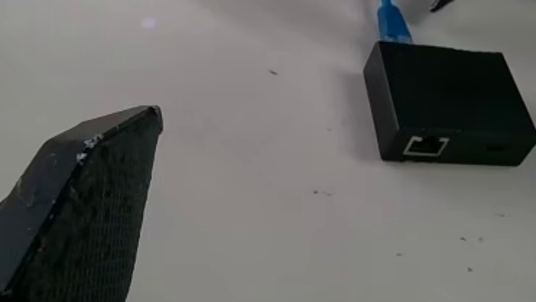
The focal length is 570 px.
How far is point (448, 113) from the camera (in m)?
0.20
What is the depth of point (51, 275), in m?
0.06
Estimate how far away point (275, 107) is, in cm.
21.1
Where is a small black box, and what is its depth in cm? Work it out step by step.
Location: (447, 104)
Edge pixels: (369, 100), (526, 107)
Size in the image = √((526 − 369)² + (107 − 100)²) = 157 px
Physical size ≈ 5.9 cm
Depth = focal length × physical size ÷ size in the image = 570 × 5.9 ÷ 157 = 21.4 cm
